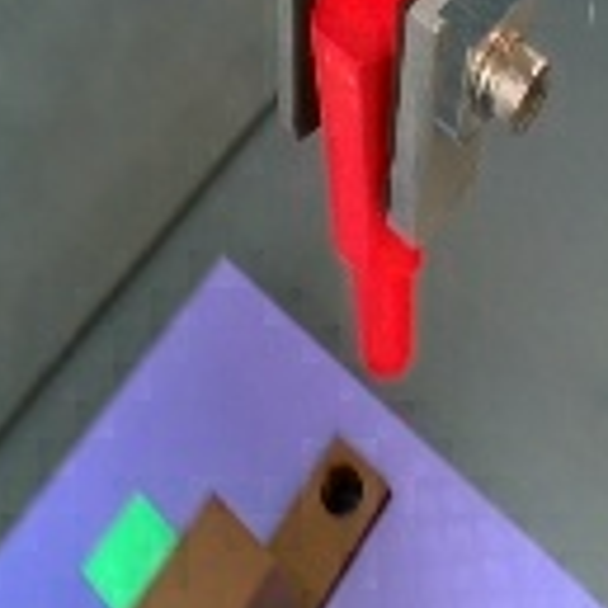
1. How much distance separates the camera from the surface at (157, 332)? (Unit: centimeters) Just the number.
44.7
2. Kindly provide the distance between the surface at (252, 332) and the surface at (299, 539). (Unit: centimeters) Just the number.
8.9
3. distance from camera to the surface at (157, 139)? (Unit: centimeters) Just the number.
46.6
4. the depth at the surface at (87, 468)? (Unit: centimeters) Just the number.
35.6
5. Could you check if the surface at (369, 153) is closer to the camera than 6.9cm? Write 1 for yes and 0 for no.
0
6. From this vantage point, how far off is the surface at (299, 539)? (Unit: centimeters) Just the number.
32.0
